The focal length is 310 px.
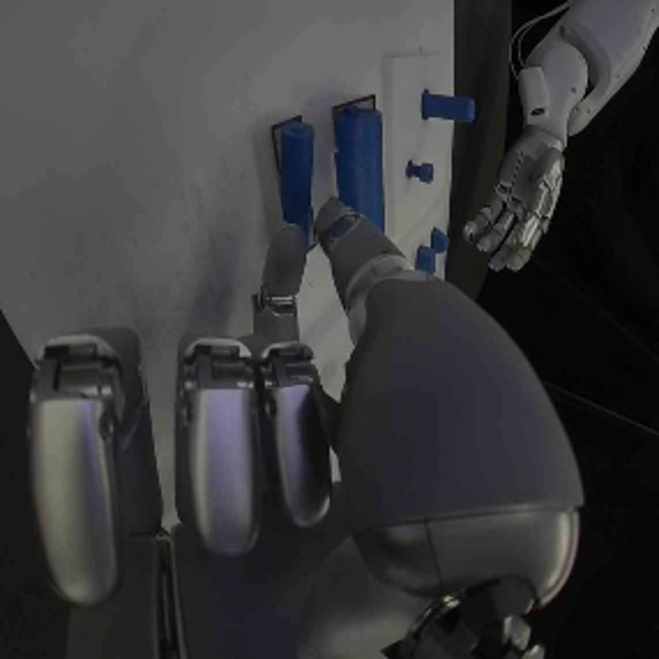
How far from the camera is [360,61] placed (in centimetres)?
16.7

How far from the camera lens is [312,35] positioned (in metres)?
0.135

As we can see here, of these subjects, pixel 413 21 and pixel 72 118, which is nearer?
pixel 72 118

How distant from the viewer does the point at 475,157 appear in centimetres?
41.1

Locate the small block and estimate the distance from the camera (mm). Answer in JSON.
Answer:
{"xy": [291, 167], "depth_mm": 125}

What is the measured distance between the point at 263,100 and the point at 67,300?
108 millimetres

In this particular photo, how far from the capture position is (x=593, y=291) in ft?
2.434

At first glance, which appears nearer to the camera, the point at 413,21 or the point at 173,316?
the point at 173,316

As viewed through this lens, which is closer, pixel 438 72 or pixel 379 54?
pixel 379 54

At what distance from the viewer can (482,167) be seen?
1.486 ft

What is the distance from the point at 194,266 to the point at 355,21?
0.502 ft

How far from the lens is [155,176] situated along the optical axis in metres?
0.101

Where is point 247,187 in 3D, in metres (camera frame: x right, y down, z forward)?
(-0.038, -0.053, 0.135)

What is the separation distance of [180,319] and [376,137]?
12.1cm

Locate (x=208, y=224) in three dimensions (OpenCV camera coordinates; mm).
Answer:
(-52, -36, 125)

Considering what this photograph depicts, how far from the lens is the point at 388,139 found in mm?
205

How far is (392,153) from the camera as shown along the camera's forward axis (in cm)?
21.4

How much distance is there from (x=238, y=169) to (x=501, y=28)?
23.44 inches
